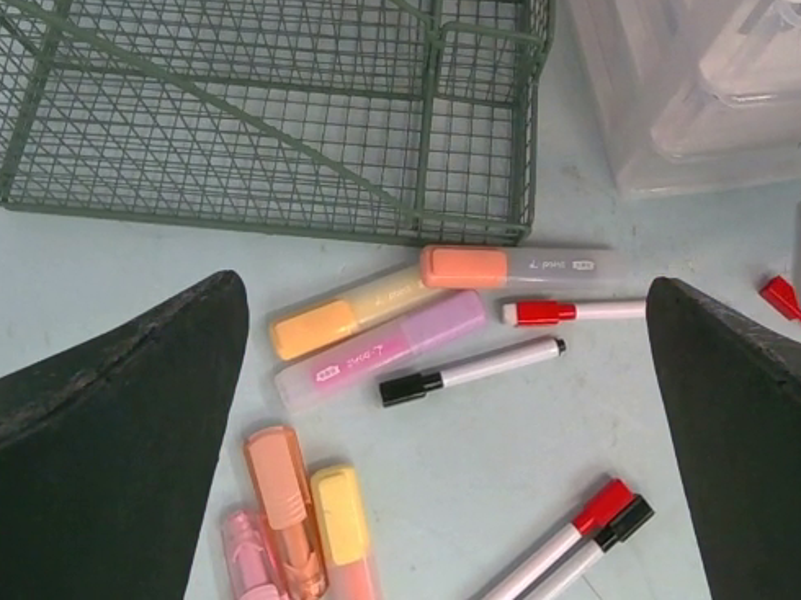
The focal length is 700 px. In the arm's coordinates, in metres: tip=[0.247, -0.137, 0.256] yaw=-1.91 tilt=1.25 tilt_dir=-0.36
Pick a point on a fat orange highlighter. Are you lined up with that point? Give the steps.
Fat orange highlighter: at (458, 265)
Spot straight below the gripper: (422, 408)
Error right in the picture ≈ 0.019 m
Error up in the picture ≈ 0.070 m
Picture right, in the arm's axes = (cos(yaw), sin(yaw)) = (cos(-1.91), sin(-1.91)) = (-0.333, -0.943)
Picture up, in the arm's axes = (-sin(yaw), cos(yaw)) = (0.943, -0.333)
Move = error right × picture right + error up × picture up = 0.019 × (-0.333, -0.943) + 0.070 × (0.943, -0.333) = (0.060, -0.041) m
Goal = tip + move = (0.247, -0.137) + (0.060, -0.041) = (0.307, -0.178) m
Length of the move = √(0.060² + (-0.041)²) = 0.073 m
Lined up (within 0.02 m)? 0.073 ≥ 0.02, so no
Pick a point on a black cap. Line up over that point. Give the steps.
Black cap: at (404, 388)
Spot straight below the gripper: (422, 408)
Error right in the picture ≈ -0.010 m
Error up in the picture ≈ 0.009 m
Picture right, in the arm's axes = (cos(yaw), sin(yaw)) = (cos(-1.91), sin(-1.91)) = (-0.333, -0.943)
Picture up, in the arm's axes = (-sin(yaw), cos(yaw)) = (0.943, -0.333)
Move = error right × picture right + error up × picture up = -0.010 × (-0.333, -0.943) + 0.009 × (0.943, -0.333) = (0.012, 0.006) m
Goal = tip + move = (0.247, -0.137) + (0.012, 0.006) = (0.259, -0.131) m
Length of the move = √(0.012² + 0.006²) = 0.013 m
Lined up already (within 0.02 m)? 0.013 < 0.02, so yes
